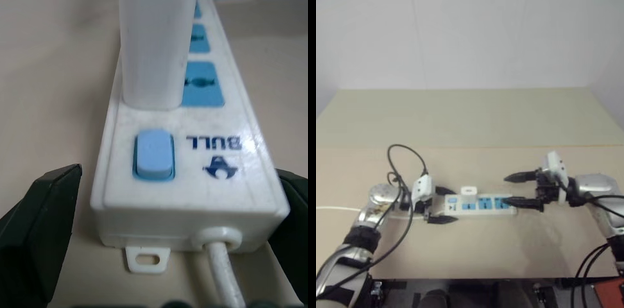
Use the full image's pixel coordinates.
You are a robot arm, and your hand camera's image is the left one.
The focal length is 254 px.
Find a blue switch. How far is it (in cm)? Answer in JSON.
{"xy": [154, 154], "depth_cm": 8.1}
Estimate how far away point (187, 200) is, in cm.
7.5
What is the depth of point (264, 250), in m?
0.10
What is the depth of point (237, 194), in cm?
7.6
